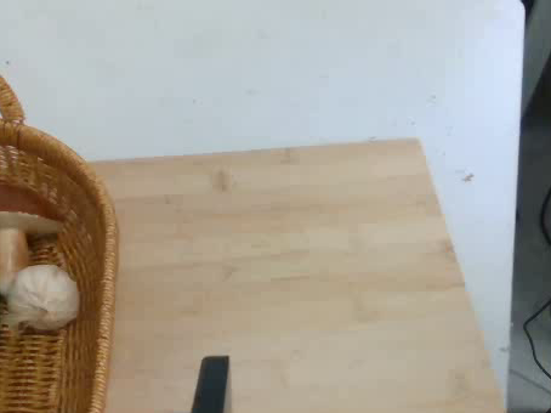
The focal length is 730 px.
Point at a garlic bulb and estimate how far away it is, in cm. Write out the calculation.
Position in the image: (43, 298)
Opposite edges: (8, 295), (78, 299)
Size in the image = √((78 − 8)² + (299 − 295)²) = 70 px
Actual size ≈ 4.8 cm
Distance from the camera = focal length × actual size ÷ size in the image = 730 × 4.8 ÷ 70 = 50.1 cm
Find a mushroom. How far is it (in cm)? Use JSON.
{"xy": [7, 211], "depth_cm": 53.5}
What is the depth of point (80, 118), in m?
0.698
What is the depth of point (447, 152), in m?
0.698
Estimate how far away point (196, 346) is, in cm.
56.1
